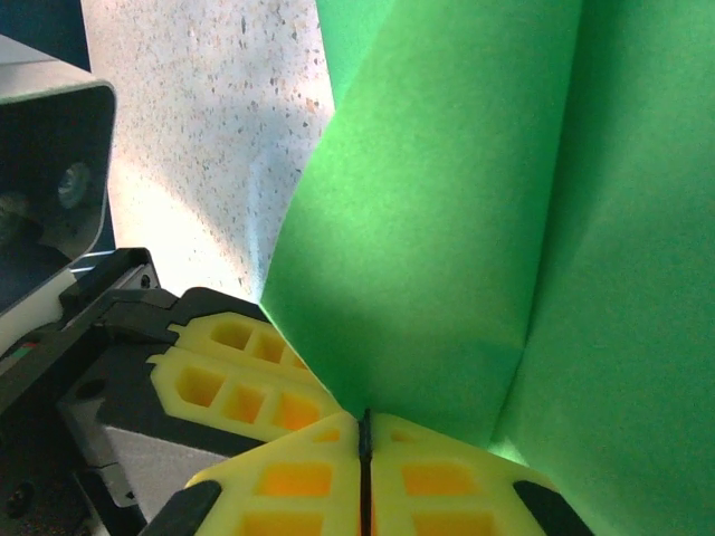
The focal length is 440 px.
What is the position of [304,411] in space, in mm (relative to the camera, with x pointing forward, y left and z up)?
(106, 13, -34)

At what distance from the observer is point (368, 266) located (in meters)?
0.08

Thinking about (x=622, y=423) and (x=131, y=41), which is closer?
(x=622, y=423)

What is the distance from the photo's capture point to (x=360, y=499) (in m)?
0.06

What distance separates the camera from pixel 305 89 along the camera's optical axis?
0.435ft

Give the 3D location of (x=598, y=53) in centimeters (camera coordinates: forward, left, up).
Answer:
(6.6, -3.7, 3.4)

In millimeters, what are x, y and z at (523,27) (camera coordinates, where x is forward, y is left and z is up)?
(63, -24, 36)

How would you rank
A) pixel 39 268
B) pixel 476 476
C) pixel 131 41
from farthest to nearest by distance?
pixel 131 41 > pixel 39 268 > pixel 476 476

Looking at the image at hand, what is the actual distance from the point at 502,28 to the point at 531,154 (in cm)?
2.0

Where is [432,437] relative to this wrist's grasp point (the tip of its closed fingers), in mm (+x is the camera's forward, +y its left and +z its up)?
(-16, -12, 6)

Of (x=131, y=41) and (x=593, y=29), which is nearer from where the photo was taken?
(x=593, y=29)

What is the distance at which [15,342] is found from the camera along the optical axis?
0.11 metres

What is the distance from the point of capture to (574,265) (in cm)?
7.6

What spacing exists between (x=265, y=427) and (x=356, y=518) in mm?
46

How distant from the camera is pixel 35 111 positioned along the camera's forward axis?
0.07 m

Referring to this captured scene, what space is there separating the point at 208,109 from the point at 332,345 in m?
0.16

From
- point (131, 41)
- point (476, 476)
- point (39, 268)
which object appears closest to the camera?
point (476, 476)

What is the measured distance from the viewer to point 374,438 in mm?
76

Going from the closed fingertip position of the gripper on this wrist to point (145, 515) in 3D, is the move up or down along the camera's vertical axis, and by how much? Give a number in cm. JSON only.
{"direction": "down", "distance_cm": 2.2}

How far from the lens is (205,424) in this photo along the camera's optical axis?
92 mm

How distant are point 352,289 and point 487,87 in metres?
0.04

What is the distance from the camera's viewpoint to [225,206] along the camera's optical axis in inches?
8.00

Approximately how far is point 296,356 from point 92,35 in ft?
1.50

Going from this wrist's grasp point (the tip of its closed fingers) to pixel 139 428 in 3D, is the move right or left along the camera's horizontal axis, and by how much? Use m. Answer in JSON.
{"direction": "left", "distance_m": 0.046}

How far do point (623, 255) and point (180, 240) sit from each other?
0.26 m

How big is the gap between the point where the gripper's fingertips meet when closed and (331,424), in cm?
1.4
